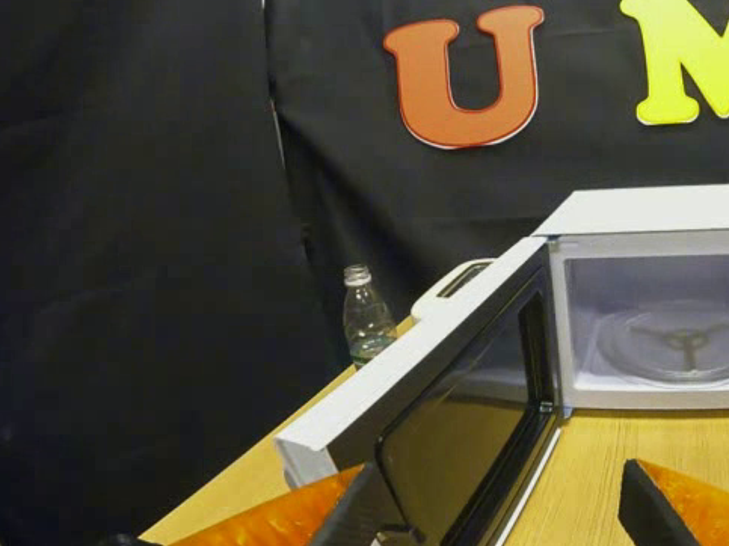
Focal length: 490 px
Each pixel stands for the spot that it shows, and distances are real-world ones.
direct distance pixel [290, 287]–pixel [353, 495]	87.6 centimeters
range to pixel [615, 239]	38.6 centimeters
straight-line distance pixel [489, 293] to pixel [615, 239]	15.7 centimeters
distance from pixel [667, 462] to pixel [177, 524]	50.5 centimeters
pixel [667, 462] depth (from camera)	35.7 centimeters
